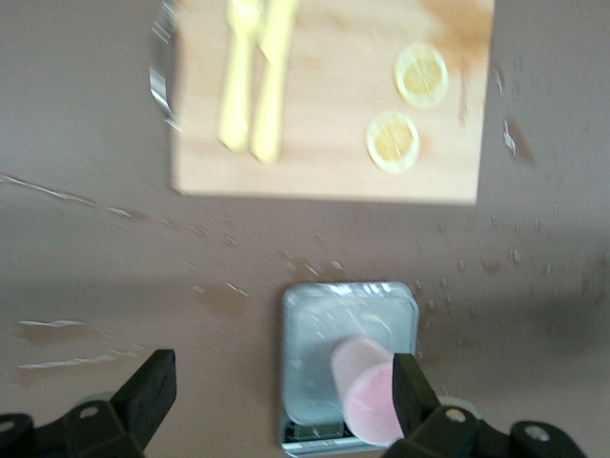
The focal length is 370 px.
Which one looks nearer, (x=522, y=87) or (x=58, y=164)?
(x=58, y=164)

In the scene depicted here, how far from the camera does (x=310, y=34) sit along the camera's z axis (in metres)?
0.367

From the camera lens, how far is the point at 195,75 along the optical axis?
0.353 m

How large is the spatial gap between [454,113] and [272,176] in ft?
0.721

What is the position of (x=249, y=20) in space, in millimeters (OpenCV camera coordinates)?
(-56, -203, 351)

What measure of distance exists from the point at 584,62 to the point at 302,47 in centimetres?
34.7

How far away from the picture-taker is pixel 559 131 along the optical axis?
0.449m

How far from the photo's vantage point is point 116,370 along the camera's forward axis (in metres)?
0.392

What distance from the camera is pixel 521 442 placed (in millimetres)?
94

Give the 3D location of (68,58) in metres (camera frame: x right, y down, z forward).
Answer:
(-0.224, -0.163, 0.342)

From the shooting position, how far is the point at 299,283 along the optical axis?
41.6 cm

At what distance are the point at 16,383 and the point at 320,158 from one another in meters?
0.387

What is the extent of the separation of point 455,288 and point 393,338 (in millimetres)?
112

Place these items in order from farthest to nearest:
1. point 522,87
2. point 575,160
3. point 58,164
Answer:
1. point 575,160
2. point 522,87
3. point 58,164

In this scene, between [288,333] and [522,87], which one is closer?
[288,333]

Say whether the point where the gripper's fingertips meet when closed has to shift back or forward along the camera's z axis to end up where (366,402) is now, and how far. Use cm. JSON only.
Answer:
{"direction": "forward", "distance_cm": 15.3}

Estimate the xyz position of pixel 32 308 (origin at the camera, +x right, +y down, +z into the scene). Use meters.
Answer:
(-0.276, 0.076, 0.368)

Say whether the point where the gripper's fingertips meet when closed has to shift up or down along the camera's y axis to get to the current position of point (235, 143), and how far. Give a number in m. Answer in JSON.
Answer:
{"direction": "up", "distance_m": 0.150}

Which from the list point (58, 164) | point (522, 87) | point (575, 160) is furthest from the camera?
point (575, 160)

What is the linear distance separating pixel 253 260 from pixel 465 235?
256 mm

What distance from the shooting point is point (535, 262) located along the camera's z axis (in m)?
0.472

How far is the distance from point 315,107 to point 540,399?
0.492 meters

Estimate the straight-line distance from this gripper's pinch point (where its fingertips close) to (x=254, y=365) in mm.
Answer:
276

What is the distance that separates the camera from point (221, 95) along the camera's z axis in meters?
0.357

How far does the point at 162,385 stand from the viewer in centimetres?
13.9

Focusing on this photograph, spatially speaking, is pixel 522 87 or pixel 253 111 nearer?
pixel 253 111

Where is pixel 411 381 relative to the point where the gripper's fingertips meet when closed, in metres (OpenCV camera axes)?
(0.046, -0.012, -0.038)
